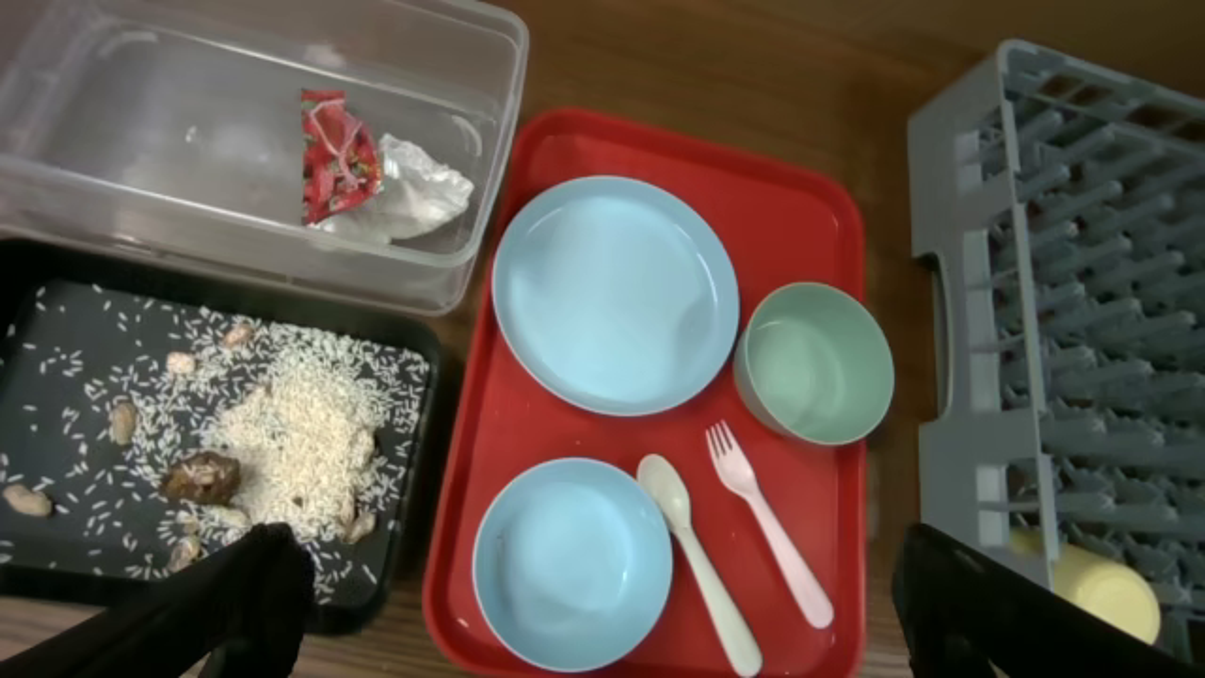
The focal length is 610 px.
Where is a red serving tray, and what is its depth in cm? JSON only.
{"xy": [840, 528], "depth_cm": 44.7}
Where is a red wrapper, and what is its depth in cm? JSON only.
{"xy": [339, 161], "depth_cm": 40.2}
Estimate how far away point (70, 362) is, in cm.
36.7
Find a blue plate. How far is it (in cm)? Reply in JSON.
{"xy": [612, 292], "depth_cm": 46.1}
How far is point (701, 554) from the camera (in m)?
0.409
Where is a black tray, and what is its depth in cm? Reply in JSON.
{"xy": [55, 322], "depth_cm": 37.2}
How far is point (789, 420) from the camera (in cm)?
46.0
